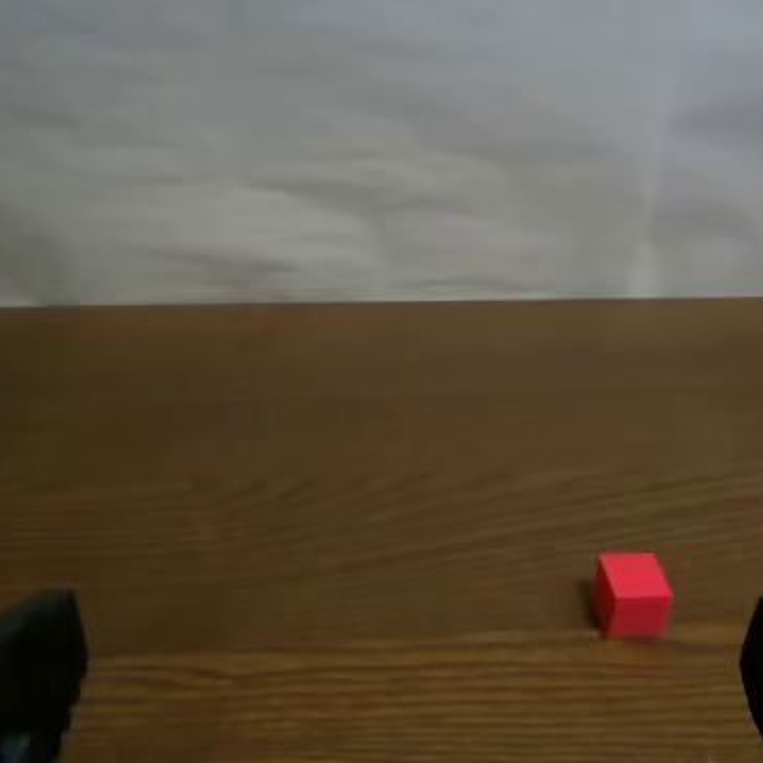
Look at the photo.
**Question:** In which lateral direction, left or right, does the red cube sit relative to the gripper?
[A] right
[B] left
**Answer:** A

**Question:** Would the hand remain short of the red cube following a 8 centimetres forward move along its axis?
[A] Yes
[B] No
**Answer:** A

